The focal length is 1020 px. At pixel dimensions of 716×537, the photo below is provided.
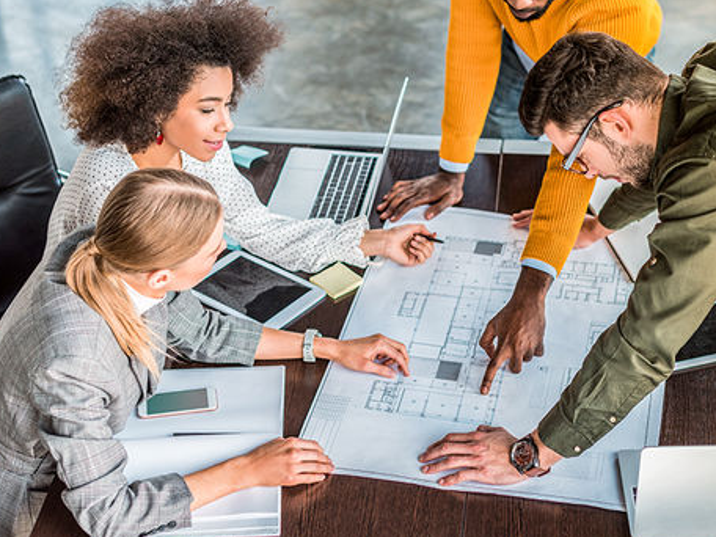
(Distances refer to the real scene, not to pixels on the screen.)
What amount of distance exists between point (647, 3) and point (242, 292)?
1023 mm

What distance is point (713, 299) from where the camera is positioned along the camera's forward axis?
4.96ft

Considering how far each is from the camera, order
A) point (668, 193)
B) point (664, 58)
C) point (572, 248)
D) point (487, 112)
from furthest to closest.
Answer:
point (664, 58), point (487, 112), point (572, 248), point (668, 193)

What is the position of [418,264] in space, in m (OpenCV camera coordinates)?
(0.13, -0.01, 2.13)

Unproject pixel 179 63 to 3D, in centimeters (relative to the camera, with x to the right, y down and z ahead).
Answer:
(-37, -42, 211)

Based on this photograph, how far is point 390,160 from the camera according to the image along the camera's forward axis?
8.16 feet

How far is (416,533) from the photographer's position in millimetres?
1520

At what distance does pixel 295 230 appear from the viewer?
7.11 ft

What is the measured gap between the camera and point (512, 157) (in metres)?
2.47

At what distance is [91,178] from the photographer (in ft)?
6.76

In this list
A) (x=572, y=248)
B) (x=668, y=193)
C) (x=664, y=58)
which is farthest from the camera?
(x=664, y=58)

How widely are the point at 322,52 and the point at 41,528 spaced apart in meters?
3.79

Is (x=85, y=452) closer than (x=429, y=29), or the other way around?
(x=85, y=452)

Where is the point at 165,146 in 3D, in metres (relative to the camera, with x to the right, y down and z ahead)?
(-0.41, -0.26, 2.18)

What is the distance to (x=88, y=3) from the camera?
550 cm

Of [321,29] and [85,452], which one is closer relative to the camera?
[85,452]

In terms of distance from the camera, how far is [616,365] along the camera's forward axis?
1550 millimetres

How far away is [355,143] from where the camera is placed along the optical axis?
2.58m

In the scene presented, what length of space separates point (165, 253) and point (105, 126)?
0.64m

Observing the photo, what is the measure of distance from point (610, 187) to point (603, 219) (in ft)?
0.71

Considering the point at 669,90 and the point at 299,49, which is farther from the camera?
the point at 299,49

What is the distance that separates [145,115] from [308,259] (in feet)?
1.47

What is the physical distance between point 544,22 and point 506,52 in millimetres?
532
